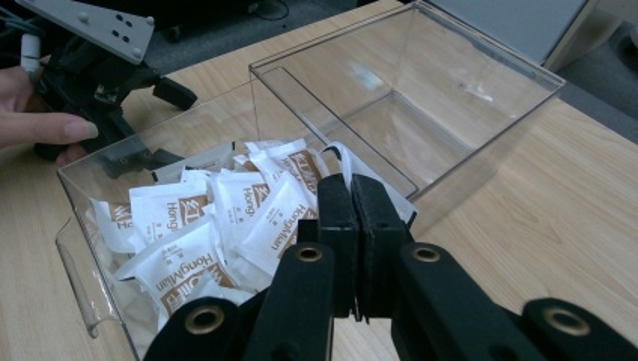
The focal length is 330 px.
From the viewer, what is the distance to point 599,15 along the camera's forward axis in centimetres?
124.5

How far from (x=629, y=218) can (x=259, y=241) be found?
0.347 meters

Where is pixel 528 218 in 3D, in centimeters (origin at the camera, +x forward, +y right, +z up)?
(30.4, 19.7, -3.6)

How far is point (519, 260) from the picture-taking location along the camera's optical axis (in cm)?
27.9

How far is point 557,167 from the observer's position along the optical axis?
34.2 cm

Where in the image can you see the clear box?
[422, 98]

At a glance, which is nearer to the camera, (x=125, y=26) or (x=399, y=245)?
(x=399, y=245)

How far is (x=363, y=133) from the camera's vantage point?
0.358 meters

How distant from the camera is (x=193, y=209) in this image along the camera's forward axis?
0.732 feet

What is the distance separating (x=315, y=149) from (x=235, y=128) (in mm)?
77

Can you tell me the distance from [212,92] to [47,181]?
0.187 m

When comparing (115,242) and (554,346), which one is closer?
(554,346)

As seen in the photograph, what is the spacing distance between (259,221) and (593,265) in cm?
28.7

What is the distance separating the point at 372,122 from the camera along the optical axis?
1.207 ft

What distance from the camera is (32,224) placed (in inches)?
11.04

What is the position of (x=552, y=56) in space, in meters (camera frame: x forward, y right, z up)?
(1.275, 0.922, 0.487)

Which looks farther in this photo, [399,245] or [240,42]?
[240,42]

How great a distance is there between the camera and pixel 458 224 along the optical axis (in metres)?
0.297
